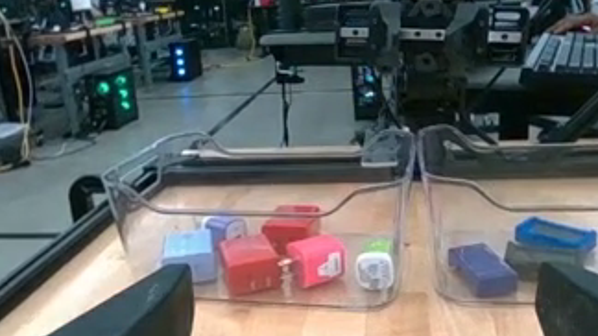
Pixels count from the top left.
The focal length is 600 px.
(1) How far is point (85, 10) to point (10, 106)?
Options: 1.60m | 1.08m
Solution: 1.08m
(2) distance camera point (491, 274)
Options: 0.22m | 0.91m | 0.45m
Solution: 0.45m
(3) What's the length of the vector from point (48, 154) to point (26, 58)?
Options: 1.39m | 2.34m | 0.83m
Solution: 0.83m
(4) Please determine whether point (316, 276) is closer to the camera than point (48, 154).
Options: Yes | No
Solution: Yes
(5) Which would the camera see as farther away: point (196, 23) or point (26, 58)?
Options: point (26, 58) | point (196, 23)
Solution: point (196, 23)
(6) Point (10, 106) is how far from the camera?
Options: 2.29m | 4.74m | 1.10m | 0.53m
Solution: 4.74m
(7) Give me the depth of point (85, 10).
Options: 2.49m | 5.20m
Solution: 5.20m
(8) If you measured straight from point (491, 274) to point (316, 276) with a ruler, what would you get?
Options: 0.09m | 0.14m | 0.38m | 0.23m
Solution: 0.14m
